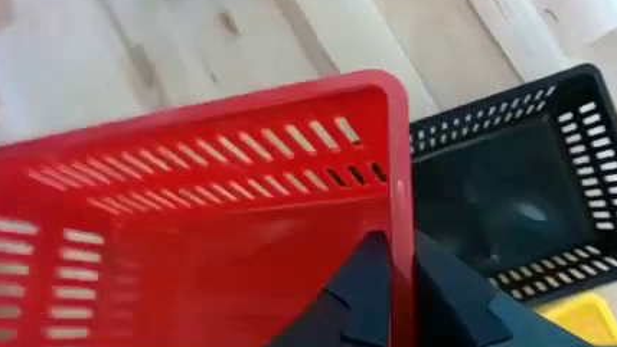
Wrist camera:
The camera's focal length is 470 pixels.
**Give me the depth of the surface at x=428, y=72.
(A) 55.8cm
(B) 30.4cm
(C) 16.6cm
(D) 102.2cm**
B

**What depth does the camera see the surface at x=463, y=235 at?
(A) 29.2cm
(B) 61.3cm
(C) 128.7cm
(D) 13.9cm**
A

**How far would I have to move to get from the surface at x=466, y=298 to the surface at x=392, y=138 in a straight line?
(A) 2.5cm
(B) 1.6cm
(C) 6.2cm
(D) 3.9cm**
D

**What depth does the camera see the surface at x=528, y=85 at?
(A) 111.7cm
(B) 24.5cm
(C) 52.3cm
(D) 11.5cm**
B

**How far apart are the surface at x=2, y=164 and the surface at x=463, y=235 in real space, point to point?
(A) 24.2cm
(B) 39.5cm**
A

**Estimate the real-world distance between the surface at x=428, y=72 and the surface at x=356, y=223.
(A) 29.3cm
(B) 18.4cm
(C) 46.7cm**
B

